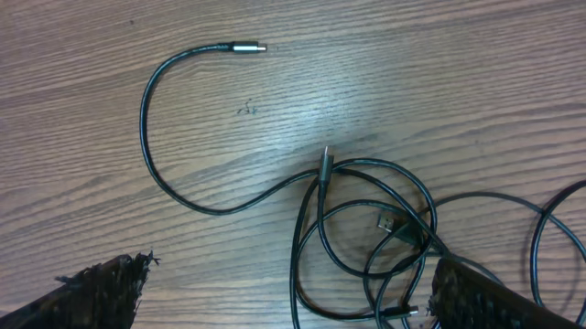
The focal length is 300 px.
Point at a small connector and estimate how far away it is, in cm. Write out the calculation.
Location: (243, 47)
Edge pixels: (233, 47), (266, 47)
Size in pixels = 266 − 233 = 33 px
Real size ≈ 3.0 cm
Depth = focal length × real size ÷ size in pixels = 300 × 3.0 ÷ 33 = 27.3 cm
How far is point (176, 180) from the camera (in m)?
0.285
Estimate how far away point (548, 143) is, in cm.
24.9
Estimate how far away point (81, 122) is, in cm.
29.2
